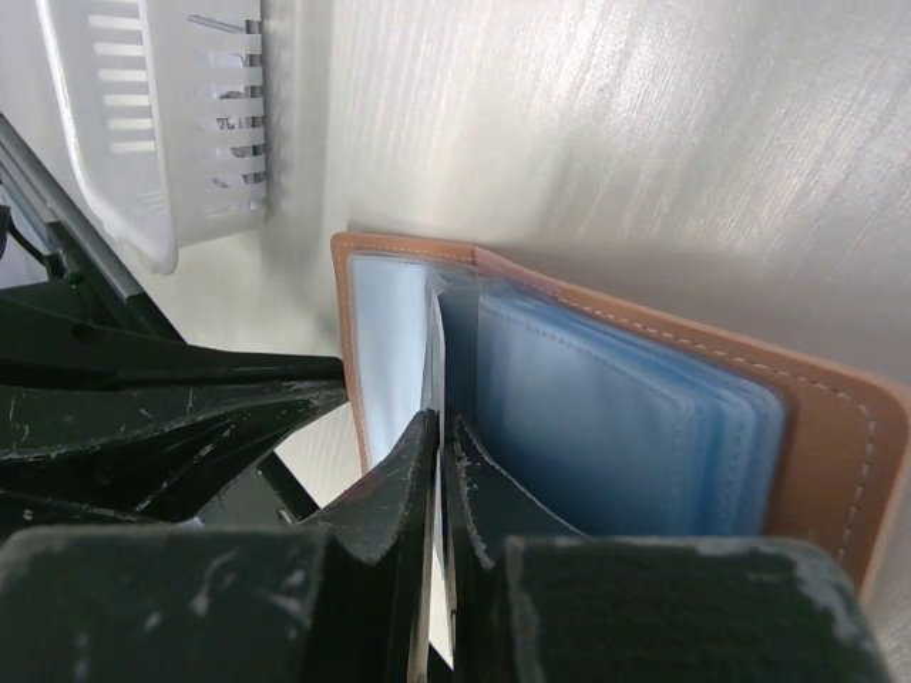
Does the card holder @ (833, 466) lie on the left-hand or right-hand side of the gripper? right
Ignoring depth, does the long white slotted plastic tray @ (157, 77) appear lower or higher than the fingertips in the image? higher
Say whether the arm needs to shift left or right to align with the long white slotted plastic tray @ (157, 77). left
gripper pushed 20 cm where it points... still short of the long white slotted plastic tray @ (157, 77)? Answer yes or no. no
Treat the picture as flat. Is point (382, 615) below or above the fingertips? below
